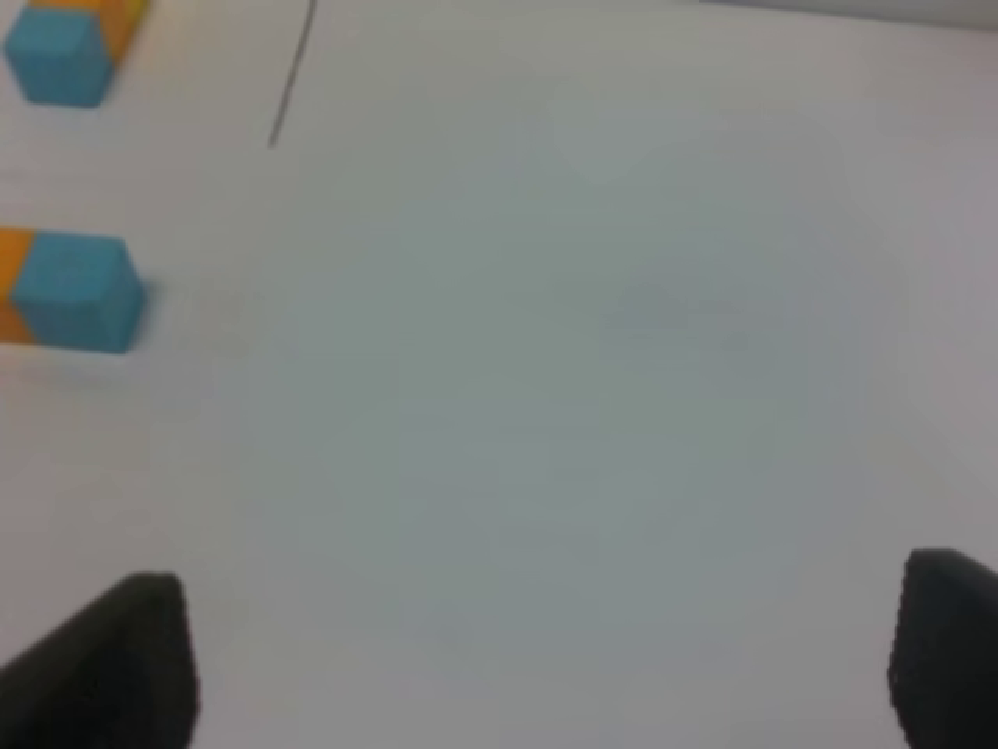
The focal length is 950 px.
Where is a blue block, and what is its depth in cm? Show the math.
Location: (78, 295)
Opposite edges: (72, 347), (85, 236)
Span in the image = √((85 - 72)² + (347 - 236)²) = 112 px
Real span ≈ 5.1 cm
Depth = focal length × real span / span in the image = 950 × 5.1 / 112 = 43.3 cm
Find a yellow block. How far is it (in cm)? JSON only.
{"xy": [16, 241], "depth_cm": 43.7}
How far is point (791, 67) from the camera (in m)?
0.61
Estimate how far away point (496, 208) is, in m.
0.52
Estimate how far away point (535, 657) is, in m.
0.38
